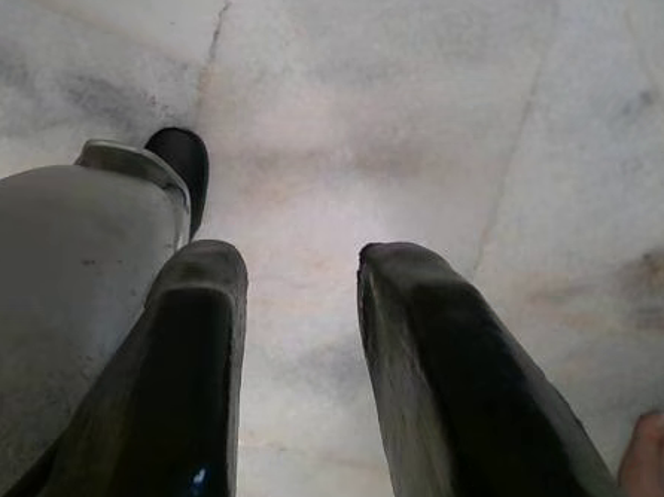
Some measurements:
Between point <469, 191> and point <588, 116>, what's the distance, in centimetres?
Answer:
14.6
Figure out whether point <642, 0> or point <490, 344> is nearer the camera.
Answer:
point <490, 344>
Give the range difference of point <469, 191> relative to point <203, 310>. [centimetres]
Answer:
57.0
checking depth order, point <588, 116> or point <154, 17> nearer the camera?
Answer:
point <154, 17>
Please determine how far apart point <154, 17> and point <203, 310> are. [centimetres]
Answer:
55.7
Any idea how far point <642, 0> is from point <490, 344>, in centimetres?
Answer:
68.0
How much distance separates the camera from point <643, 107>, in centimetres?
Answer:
64.6
